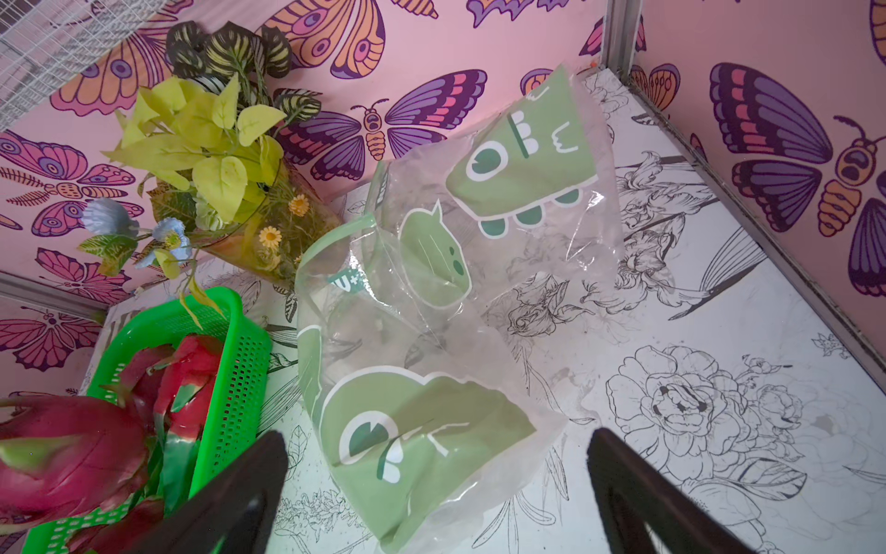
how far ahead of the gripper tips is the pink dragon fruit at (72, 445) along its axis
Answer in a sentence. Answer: Along the tool axis, the pink dragon fruit at (72, 445) sits beyond the tool tip by 0.144 meters.
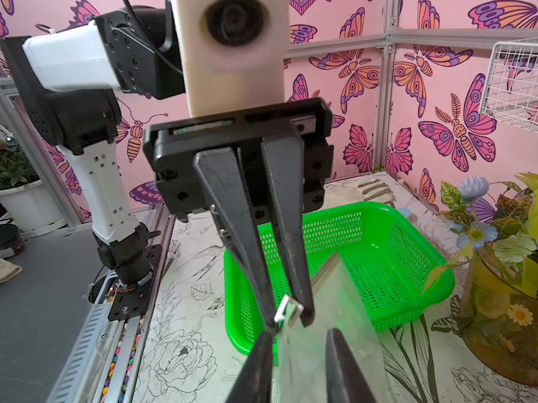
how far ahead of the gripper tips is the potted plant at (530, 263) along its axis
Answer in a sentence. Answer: Along the tool axis, the potted plant at (530, 263) sits beyond the tool tip by 0.203 meters.
